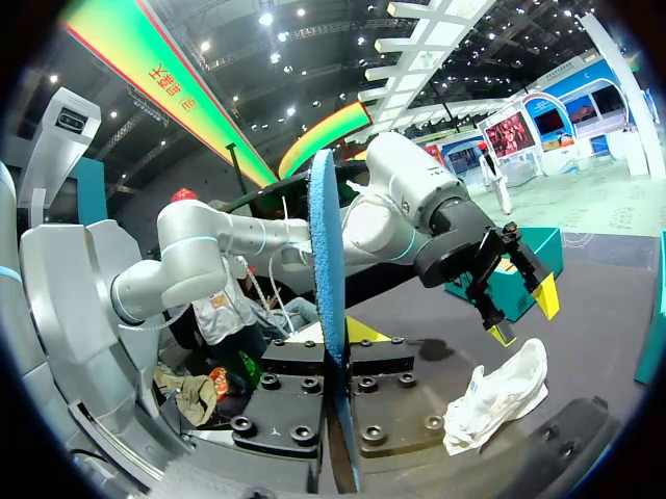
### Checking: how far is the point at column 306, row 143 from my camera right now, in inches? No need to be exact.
249

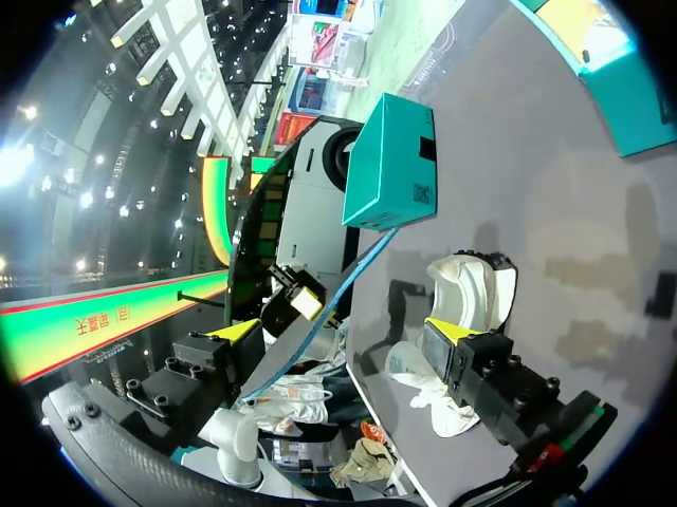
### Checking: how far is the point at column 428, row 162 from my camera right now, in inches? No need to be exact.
18

